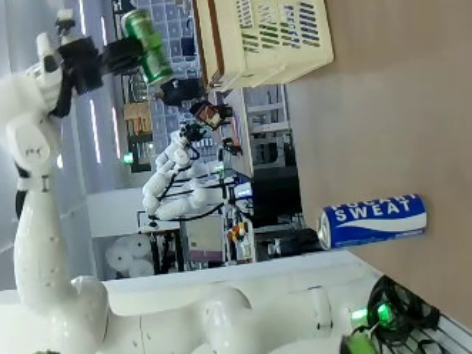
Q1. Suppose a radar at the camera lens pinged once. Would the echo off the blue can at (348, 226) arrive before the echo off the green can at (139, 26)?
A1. yes

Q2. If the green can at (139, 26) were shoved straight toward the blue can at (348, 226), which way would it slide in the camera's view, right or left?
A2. right

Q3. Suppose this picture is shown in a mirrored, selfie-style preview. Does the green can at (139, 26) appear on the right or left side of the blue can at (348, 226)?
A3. right

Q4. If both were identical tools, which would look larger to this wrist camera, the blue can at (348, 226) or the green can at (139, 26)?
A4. the blue can

